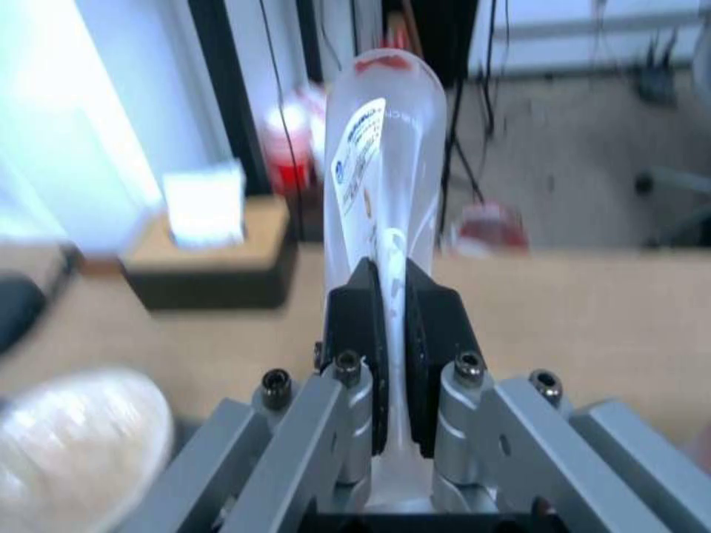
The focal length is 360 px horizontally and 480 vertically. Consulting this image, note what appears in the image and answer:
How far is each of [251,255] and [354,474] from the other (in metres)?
0.413

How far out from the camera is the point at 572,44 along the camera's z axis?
7.044 feet

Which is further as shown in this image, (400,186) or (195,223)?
(195,223)

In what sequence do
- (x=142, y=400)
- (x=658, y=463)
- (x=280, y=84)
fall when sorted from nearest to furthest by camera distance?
(x=658, y=463), (x=142, y=400), (x=280, y=84)

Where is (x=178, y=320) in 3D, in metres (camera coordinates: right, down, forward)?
(-0.262, 0.061, 0.524)

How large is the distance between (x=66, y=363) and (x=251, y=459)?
0.576 metres

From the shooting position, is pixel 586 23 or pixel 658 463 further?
pixel 586 23

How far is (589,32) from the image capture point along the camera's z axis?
2.095 meters

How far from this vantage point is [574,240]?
151.6 cm

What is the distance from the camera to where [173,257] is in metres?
0.485

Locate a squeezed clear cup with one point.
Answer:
(386, 149)

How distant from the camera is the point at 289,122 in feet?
2.863

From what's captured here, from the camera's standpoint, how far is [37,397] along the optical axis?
0.395 m

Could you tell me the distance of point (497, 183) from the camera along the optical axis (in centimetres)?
176.3

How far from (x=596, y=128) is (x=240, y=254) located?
2145 millimetres

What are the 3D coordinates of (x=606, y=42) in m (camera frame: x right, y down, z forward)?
(1.470, -0.990, 2.104)

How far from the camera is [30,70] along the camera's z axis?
0.490 metres

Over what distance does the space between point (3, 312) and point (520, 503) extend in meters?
0.722
